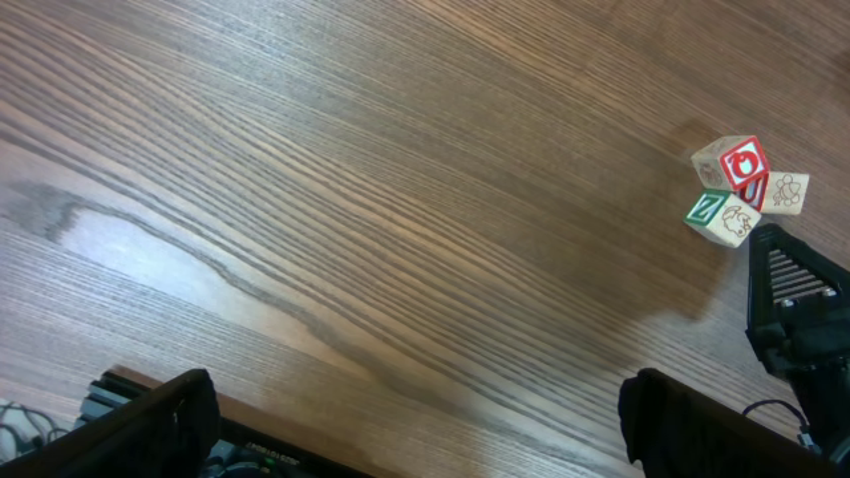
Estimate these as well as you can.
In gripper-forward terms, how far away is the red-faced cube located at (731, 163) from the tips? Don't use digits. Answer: twenty-two centimetres
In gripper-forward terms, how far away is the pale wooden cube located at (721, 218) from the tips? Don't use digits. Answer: twenty-one centimetres
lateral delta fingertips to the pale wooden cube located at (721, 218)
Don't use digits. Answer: right: twenty-one centimetres
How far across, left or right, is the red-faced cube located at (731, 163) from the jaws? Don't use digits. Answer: right: twenty-one centimetres
